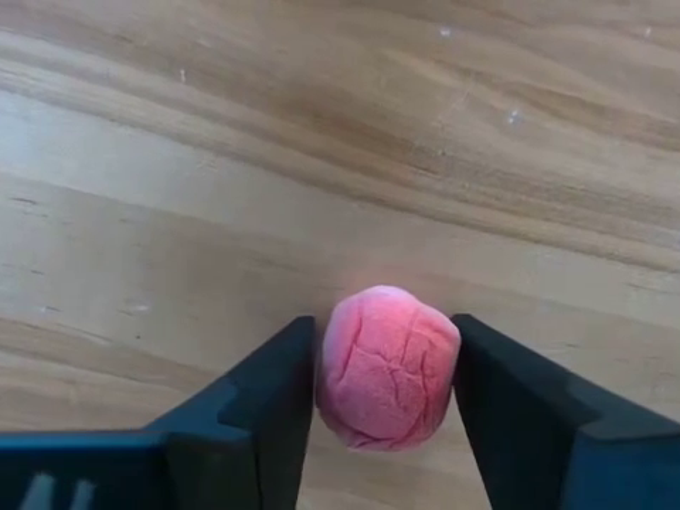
The z-distance from the camera to the spot at pixel 601,146 is 3.8 inches.
In terms of distance to the camera, between the spot at pixel 488,163 and the spot at pixel 516,476 the larger belongs to the spot at pixel 488,163.
The distance from the camera to the spot at pixel 187,88 is 3.8 inches.
The spot at pixel 536,125 has a depth from the camera of 3.7 inches.
The distance between the lens and the spot at pixel 82,282 is 4.2 inches.
A straight line from the spot at pixel 187,88 to the spot at pixel 536,125 would be 2.9 inches long.
From where the picture was taken, the spot at pixel 376,408 is about 3.3 inches away.
